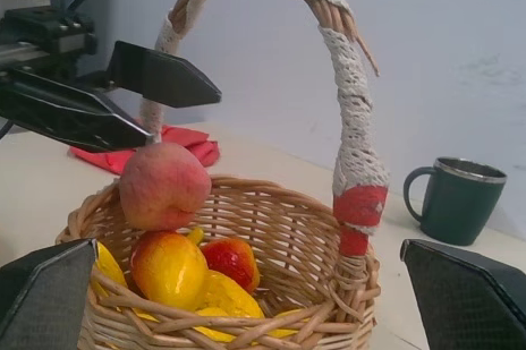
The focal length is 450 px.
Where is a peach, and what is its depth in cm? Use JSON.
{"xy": [164, 186], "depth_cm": 27.3}
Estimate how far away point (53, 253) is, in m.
0.084
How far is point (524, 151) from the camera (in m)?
0.617
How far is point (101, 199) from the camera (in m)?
0.296
